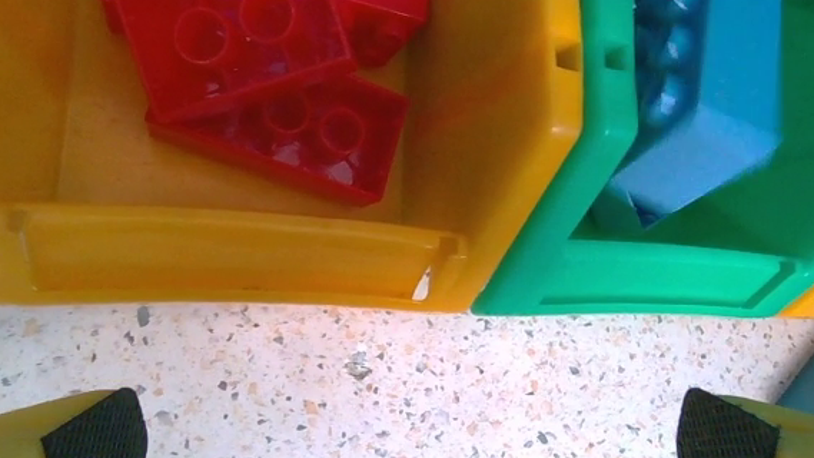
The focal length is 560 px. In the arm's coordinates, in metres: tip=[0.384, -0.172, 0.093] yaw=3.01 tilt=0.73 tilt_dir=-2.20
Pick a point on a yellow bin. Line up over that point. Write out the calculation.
Yellow bin: at (42, 176)
Going straight down, the gripper lands at: (306, 369)
Offset right in the image ~ -0.069 m
Offset up in the image ~ 0.049 m
Image right, in the arm's axes = (cos(yaw), sin(yaw)) = (cos(3.01), sin(3.01)) = (-0.991, 0.131)
Image up, in the arm's axes = (-sin(yaw), cos(yaw)) = (-0.131, -0.991)
Move = offset right * image right + offset up * image up = -0.069 * (-0.991, 0.131) + 0.049 * (-0.131, -0.991) = (0.062, -0.058) m
New position = tip + move = (0.384, -0.172) + (0.062, -0.058) = (0.446, -0.230) m
Length of the move = sqrt(0.062**2 + (-0.058)**2) = 0.085 m
Lined up before moving (within 0.02 m)? 0.085 >= 0.02, so no
